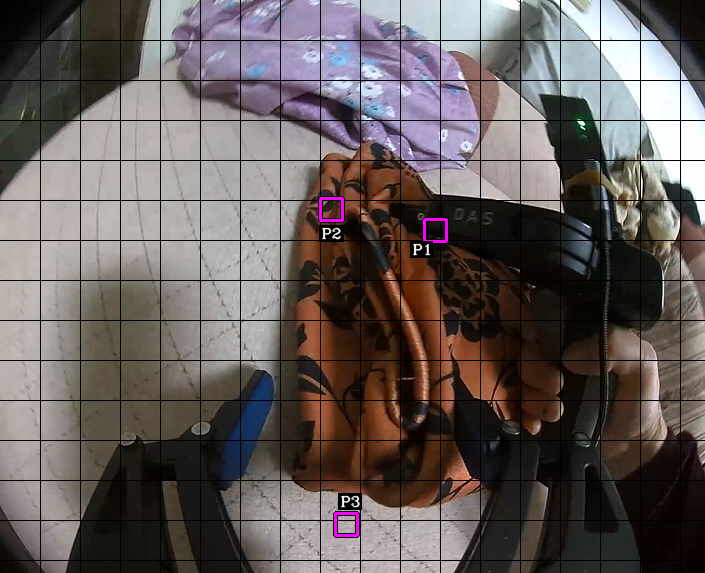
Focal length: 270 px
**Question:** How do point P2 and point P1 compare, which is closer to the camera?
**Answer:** point P1

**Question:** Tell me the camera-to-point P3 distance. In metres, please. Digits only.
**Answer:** 0.105

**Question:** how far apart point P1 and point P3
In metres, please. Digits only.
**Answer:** 0.156

